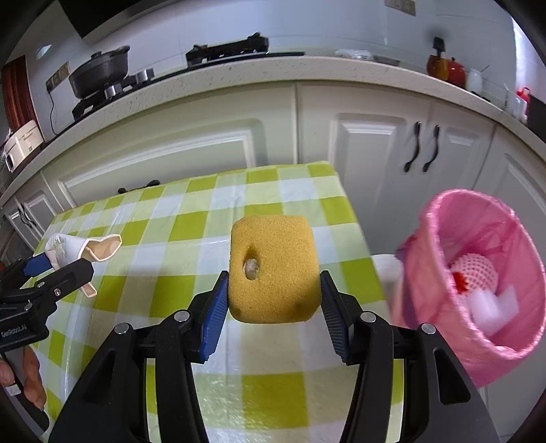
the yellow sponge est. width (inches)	2.0
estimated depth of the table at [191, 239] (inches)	10.9
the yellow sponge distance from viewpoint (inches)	4.5
